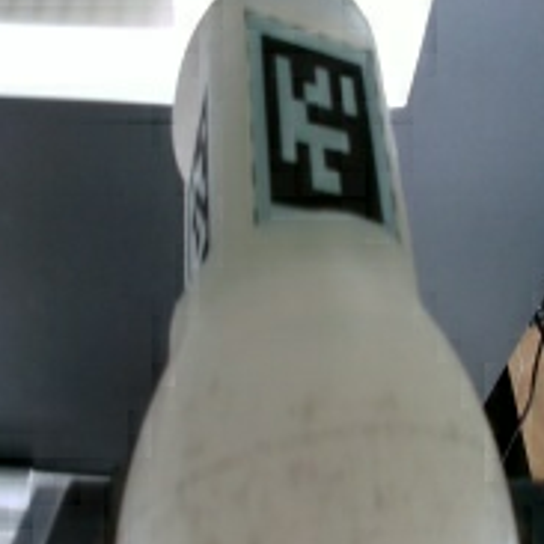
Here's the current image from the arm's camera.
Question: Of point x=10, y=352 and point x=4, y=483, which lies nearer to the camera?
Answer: point x=10, y=352

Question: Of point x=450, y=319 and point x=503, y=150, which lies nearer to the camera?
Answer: point x=503, y=150

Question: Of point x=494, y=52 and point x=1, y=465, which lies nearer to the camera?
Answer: point x=494, y=52

